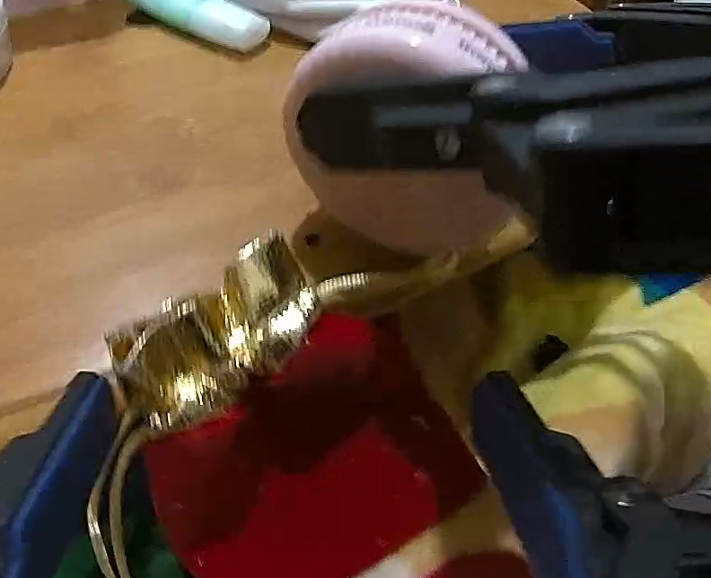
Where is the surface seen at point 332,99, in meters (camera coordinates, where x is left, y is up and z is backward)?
(0.004, 0.038, -0.107)

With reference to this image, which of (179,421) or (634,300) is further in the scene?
(634,300)

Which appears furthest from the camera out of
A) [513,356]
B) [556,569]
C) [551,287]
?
[551,287]

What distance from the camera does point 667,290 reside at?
261 mm

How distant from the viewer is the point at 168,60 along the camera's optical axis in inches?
7.65

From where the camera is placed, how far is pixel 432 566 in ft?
0.427

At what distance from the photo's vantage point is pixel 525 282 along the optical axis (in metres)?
0.254

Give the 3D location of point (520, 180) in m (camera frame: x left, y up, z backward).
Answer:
(-0.023, 0.014, -0.072)

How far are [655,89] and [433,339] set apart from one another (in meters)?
0.161

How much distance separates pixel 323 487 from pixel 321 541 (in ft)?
0.048

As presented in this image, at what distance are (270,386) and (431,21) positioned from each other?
9.9cm

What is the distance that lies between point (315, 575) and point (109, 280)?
93 mm

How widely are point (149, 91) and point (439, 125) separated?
133 mm

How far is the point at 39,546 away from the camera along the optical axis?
67 mm

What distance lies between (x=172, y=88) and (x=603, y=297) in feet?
0.724

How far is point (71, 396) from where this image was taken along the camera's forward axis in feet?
0.304

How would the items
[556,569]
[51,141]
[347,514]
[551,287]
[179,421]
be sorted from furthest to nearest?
1. [551,287]
2. [51,141]
3. [347,514]
4. [179,421]
5. [556,569]

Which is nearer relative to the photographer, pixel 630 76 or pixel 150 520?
pixel 630 76

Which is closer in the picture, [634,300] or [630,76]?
[630,76]

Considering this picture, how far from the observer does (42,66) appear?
18.1cm

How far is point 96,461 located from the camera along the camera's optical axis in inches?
3.64

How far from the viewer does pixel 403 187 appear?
121 millimetres

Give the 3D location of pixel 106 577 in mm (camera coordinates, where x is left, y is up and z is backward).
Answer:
(58, -72, -111)
